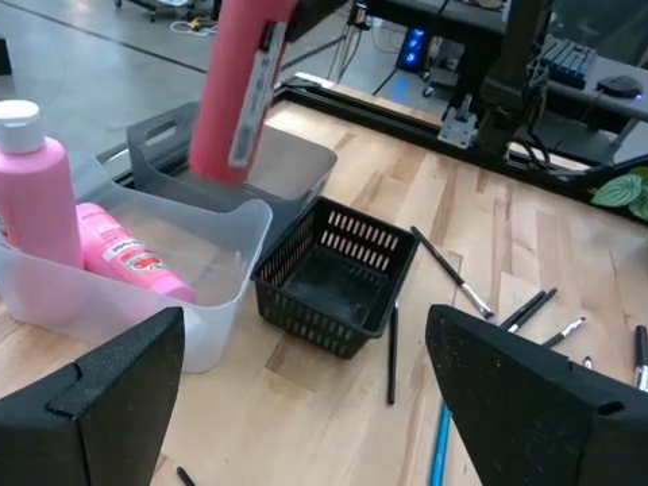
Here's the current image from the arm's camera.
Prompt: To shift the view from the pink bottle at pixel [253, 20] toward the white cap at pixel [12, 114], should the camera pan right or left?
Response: Left.

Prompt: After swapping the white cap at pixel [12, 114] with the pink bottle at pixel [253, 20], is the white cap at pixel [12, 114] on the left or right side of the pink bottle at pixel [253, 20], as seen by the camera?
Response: Right.

